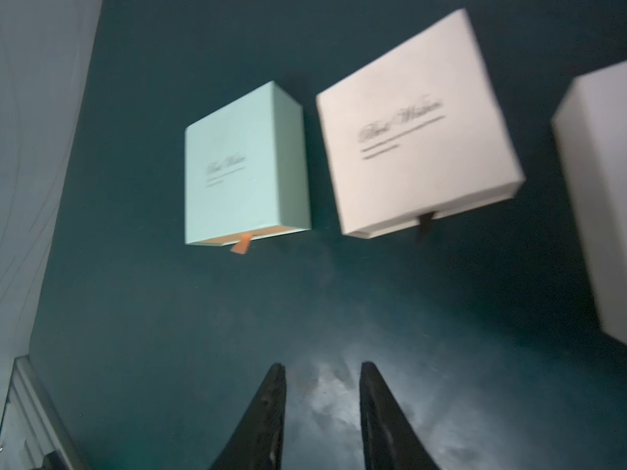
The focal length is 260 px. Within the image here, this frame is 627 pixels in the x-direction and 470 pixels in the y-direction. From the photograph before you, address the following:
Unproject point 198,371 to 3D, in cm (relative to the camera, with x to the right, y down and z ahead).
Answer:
(-10.4, 11.4, 23.6)

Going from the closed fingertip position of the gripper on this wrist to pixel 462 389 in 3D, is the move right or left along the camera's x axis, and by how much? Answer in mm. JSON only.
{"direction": "right", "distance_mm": 75}

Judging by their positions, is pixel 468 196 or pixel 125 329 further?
pixel 125 329

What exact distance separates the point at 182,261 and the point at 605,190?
29.1 centimetres

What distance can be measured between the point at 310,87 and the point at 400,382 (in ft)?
0.666

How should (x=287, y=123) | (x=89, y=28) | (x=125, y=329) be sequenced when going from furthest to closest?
(x=89, y=28), (x=125, y=329), (x=287, y=123)

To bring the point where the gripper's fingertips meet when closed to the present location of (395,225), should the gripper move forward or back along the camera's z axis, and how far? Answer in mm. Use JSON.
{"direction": "forward", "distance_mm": 53}

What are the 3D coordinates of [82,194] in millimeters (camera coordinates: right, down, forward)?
(-355, -57, 398)

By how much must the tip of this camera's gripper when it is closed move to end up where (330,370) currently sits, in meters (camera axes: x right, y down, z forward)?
(0.008, 0.034, 0.082)

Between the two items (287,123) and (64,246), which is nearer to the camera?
(287,123)

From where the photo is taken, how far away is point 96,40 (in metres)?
0.440

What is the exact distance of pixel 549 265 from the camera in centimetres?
12.9

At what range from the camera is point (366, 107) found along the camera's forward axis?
5.60 inches

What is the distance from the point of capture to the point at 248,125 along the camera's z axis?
7.24 inches

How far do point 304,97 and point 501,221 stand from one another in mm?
159

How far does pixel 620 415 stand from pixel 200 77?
378 millimetres

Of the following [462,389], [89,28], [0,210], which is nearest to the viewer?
[462,389]

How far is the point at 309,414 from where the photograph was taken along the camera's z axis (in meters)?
0.181

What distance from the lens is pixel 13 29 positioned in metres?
0.364

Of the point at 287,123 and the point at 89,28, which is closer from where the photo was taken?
the point at 287,123

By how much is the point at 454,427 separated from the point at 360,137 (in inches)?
5.98

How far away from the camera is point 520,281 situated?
0.133m

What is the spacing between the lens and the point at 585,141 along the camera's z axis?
0.102m

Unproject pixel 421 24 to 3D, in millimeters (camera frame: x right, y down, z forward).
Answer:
(70, -127, 170)

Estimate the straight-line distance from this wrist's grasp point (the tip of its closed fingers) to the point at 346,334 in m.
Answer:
0.082

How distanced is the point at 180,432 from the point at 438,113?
0.308m

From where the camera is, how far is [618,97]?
0.094 m
